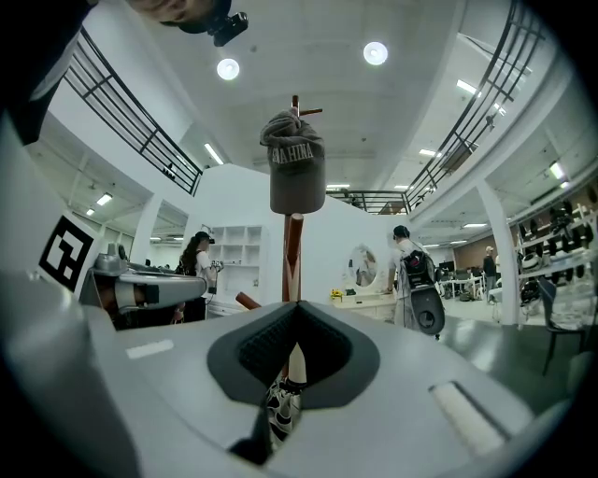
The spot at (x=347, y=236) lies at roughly 218.5 centimetres from the camera.
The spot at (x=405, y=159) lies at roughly 439.2 centimetres from the camera.
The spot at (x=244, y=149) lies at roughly 493.3 centimetres from the camera.
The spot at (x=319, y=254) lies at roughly 209.2 centimetres from the camera.
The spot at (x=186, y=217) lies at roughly 295.9 centimetres from the camera.
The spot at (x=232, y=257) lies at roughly 211.1 centimetres from the camera.
